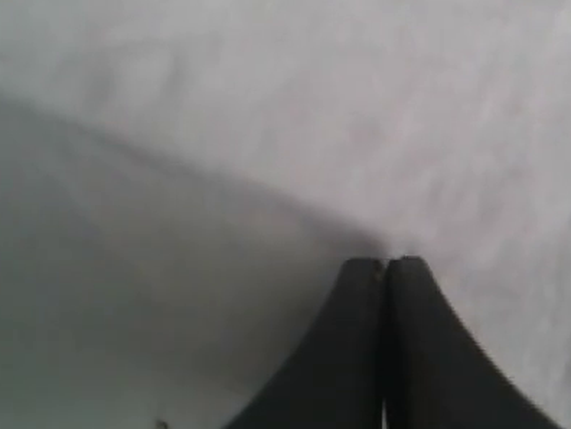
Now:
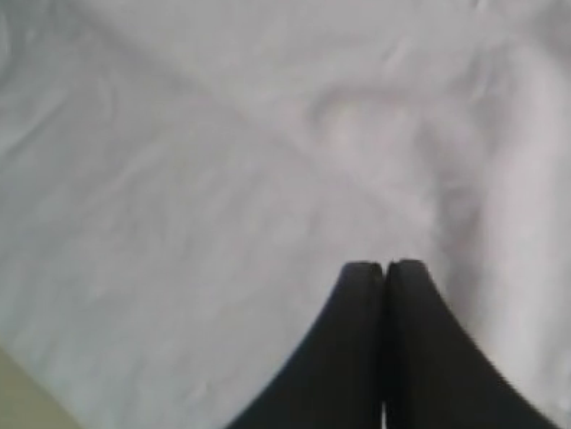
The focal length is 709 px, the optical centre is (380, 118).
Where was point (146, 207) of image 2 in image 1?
out of view
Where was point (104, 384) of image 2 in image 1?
out of view
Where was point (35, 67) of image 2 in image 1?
out of view
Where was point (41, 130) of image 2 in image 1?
out of view
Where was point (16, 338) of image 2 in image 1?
out of view
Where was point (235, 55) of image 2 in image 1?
out of view
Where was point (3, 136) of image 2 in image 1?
out of view
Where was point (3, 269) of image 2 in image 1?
out of view
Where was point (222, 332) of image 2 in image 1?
out of view
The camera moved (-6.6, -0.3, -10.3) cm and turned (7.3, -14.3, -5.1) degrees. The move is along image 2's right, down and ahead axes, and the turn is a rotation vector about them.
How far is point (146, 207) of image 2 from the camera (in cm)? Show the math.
In image 1: out of view, so can't triangulate
Estimated depth ~ 25.8 cm
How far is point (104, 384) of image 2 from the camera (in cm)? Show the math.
In image 1: out of view, so can't triangulate
Estimated depth ~ 24.4 cm
